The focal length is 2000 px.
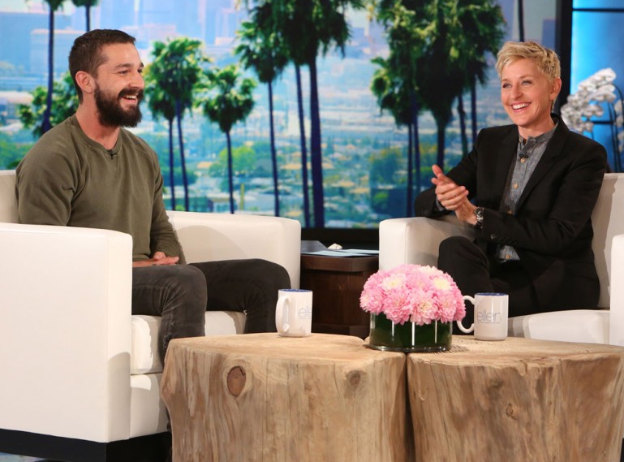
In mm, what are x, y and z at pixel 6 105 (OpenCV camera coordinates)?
(-2139, -882, 14046)

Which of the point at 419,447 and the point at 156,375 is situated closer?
the point at 419,447

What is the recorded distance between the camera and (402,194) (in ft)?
48.2

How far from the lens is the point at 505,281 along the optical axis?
20.9 ft

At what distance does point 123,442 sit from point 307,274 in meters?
1.92

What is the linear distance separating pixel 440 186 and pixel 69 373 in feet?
5.33

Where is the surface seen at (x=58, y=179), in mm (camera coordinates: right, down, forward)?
(-718, -145, 5680)

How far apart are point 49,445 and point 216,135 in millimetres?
9298

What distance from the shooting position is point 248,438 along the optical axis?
437cm

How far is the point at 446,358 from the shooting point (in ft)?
14.3

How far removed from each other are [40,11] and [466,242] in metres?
8.44

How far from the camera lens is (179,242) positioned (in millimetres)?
6910

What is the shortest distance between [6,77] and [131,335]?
8.98 meters

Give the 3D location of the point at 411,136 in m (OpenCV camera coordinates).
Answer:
(0.73, -0.69, 14.59)

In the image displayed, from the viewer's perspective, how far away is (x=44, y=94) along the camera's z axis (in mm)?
14140

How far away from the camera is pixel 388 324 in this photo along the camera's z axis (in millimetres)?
4516

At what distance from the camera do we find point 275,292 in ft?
20.0

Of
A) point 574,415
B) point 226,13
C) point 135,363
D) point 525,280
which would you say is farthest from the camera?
point 226,13

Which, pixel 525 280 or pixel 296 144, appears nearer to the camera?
pixel 525 280

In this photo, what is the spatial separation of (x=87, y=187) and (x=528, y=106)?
1.56 meters

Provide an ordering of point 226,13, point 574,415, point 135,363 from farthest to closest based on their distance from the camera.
point 226,13 > point 135,363 > point 574,415

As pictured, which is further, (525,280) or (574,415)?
(525,280)

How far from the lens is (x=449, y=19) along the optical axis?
14.4 meters
